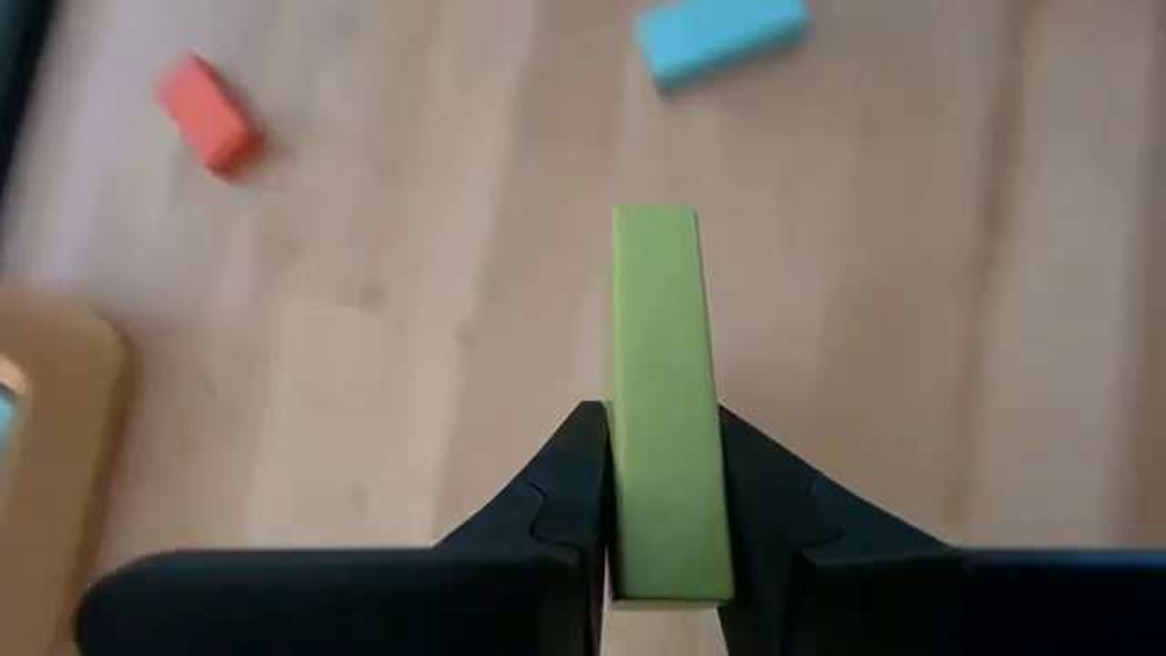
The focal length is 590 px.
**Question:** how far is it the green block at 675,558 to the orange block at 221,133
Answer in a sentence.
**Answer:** As the crow flies, the green block at 675,558 to the orange block at 221,133 is 30.7cm.

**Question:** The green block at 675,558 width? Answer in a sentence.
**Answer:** In reality, the green block at 675,558 is 1.6cm wide.

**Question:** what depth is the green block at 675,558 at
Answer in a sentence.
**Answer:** The z-distance from the camera to the green block at 675,558 is 7.4cm.

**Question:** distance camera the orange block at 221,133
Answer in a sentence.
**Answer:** The depth at the orange block at 221,133 is 28.3cm.

